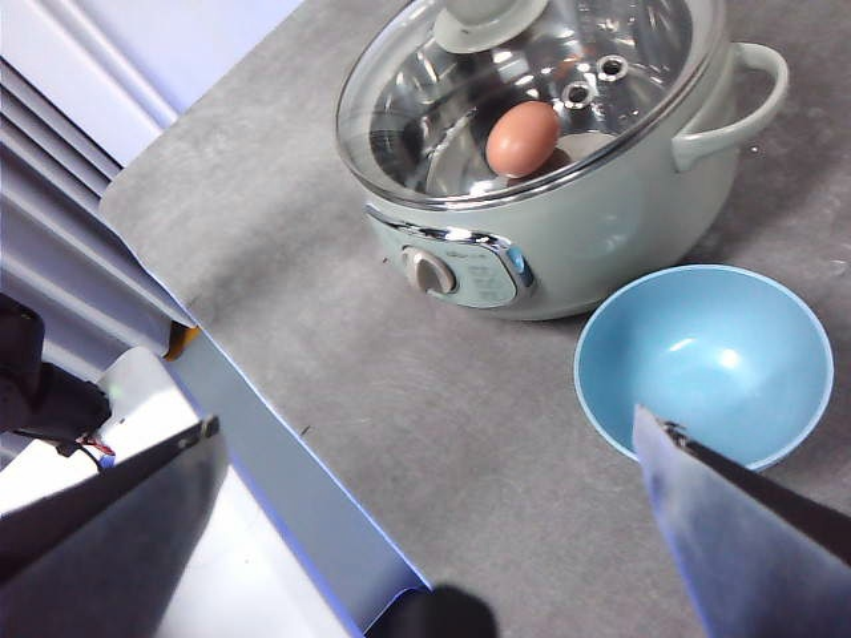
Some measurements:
What about the bowl @ column 713, row 346, within 25 in of the jaw tips? Answer: yes
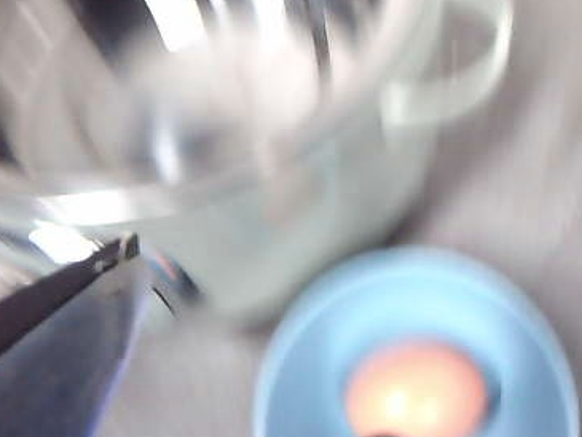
What about the egg @ column 418, row 391, within 10 in of the jaw tips? Answer: yes
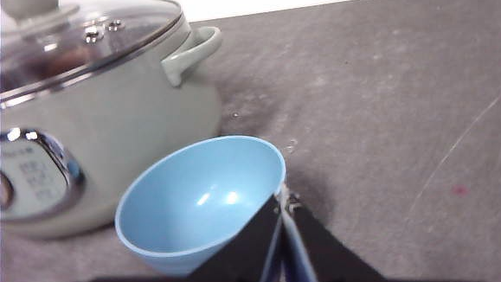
What about the bowl @ column 196, row 197, within 14 in of the jaw tips? Answer: yes
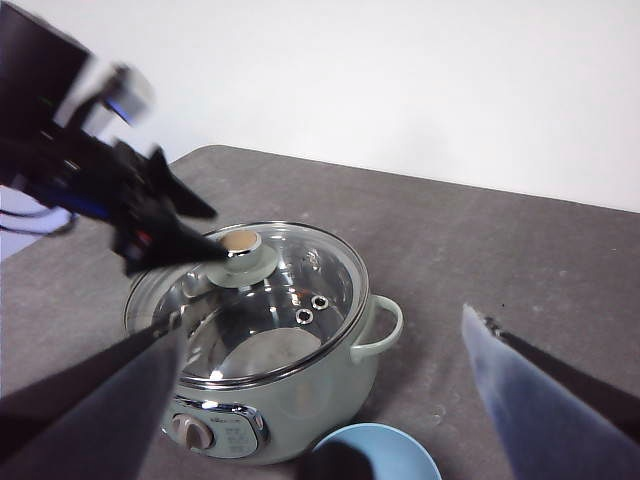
What about the lid @ column 261, row 312, within 40 in of the jaw tips? Answer: yes
